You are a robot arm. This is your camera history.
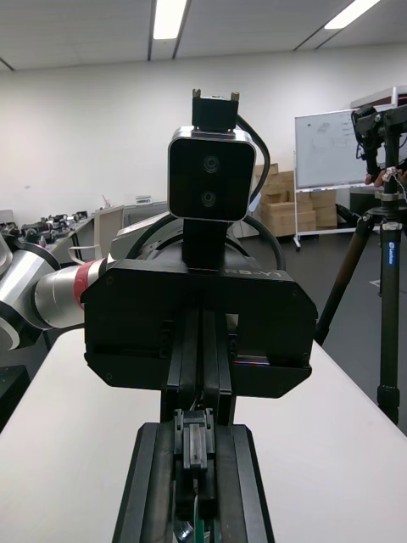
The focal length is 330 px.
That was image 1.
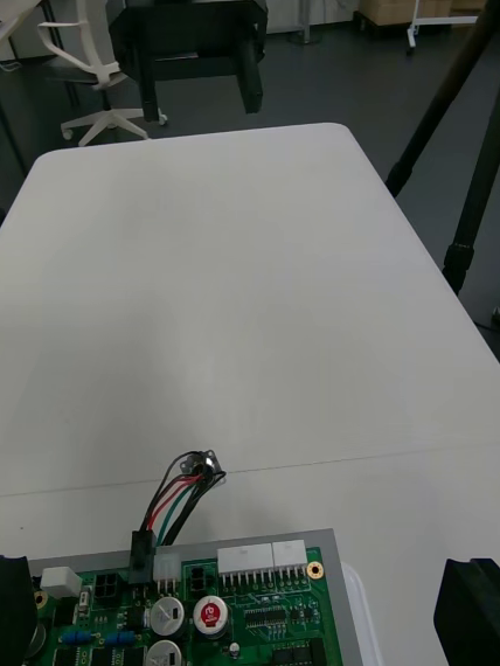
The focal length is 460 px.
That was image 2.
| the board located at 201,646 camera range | 0.23 metres |
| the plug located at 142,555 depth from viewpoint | 0.26 metres |
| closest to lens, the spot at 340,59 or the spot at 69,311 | the spot at 69,311 |
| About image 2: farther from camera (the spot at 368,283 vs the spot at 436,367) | the spot at 368,283 |
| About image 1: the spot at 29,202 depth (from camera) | 4.51 metres |
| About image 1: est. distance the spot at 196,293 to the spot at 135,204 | 4.65 metres |
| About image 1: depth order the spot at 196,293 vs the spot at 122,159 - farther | the spot at 122,159 |
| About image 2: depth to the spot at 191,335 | 0.60 metres |
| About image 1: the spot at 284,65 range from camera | 4.55 metres |
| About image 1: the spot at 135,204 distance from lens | 4.62 metres |
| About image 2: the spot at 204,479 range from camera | 0.37 metres |
